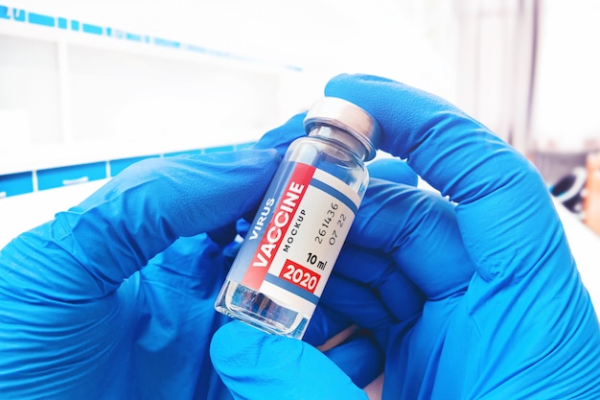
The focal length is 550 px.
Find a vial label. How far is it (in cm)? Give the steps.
Location: (297, 237)
Endpoints: (268, 296), (328, 174)
Size in pixels = sqrt((328 - 268)^2 + (296 - 174)^2) = 136 px
Physical size: about 3.2 cm
Distance from the camera = focal length * physical size / size in pixels = 550 * 3.2 / 136 = 12.9 cm
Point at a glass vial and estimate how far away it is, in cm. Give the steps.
Location: (303, 222)
Endpoints: (255, 325), (355, 105)
Size in pixels = sqrt((355 - 255)^2 + (325 - 105)^2) = 242 px
Physical size: about 5.8 cm
Distance from the camera = focal length * physical size / size in pixels = 550 * 5.8 / 242 = 13.2 cm
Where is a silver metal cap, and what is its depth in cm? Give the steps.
Location: (346, 121)
Endpoints: (312, 105), (380, 138)
Size in pixels = sqrt((380 - 312)^2 + (138 - 105)^2) = 76 px
Physical size: about 1.9 cm
Distance from the camera = focal length * physical size / size in pixels = 550 * 1.9 / 76 = 13.8 cm
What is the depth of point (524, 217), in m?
0.140
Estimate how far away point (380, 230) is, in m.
0.161
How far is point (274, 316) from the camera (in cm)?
13.5
